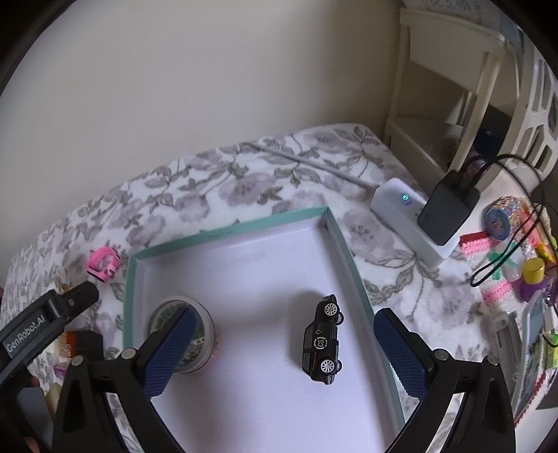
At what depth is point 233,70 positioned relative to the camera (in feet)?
0.839

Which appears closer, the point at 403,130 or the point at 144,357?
the point at 144,357

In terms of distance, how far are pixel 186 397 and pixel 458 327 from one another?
285 millimetres

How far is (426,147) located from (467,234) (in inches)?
13.29

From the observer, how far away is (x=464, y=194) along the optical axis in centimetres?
13.2

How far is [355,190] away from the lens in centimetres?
26.6

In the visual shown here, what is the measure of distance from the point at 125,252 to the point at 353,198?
31.9 cm

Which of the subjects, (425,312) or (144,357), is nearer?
(144,357)

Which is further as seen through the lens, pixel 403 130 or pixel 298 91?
pixel 403 130

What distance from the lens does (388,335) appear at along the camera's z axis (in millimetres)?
86

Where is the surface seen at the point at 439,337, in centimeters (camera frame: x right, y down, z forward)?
(15.9, 9.3, 16.1)

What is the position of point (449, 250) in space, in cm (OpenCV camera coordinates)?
(17.8, 0.5, 18.0)

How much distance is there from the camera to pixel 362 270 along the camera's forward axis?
8.19 inches

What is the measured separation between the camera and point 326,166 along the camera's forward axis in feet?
0.935

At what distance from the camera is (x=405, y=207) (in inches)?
8.34

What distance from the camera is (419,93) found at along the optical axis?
1.036ft

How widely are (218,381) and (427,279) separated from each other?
23.5 cm

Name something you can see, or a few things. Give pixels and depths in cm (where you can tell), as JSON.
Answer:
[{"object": "cream wooden shelf", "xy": [450, 87]}, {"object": "yellow-capped bottle", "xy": [532, 275]}, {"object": "black toy car", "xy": [323, 340], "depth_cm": 14.7}, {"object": "white power strip", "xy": [405, 216], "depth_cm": 20.8}, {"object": "round clear tin", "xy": [200, 341]}, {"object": "black charger", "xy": [446, 213], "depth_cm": 15.2}]
